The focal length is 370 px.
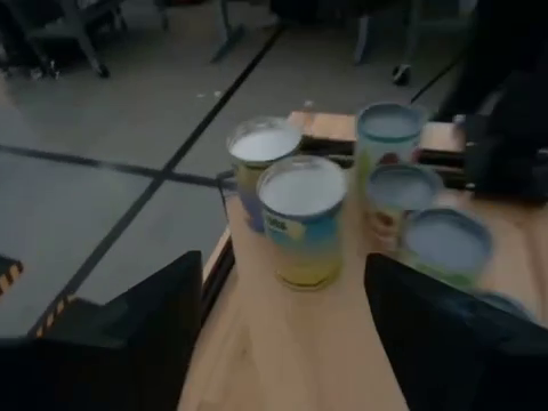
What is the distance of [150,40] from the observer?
12.272ft

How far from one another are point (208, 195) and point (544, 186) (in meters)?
1.609

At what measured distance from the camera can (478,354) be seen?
64 mm

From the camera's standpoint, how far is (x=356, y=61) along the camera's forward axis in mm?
2858

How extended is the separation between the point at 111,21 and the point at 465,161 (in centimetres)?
436.0

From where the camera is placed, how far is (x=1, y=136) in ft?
8.871

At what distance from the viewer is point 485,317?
6.9 cm

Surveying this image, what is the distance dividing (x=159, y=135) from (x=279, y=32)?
173.8cm

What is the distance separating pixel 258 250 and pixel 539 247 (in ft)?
1.300

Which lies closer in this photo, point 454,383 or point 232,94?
point 454,383

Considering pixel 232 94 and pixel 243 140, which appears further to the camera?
pixel 232 94

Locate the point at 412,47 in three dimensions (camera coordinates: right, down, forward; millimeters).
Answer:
(963, -1101, 2612)

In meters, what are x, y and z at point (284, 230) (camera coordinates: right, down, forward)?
(0.008, 0.018, 0.274)

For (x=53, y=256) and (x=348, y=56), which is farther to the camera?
(x=348, y=56)

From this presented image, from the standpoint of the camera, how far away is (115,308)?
0.068m

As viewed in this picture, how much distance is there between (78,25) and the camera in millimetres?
3137

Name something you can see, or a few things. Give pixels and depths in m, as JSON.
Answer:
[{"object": "cans", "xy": [306, 238], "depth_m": 0.277}]

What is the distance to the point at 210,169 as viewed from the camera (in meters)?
2.125
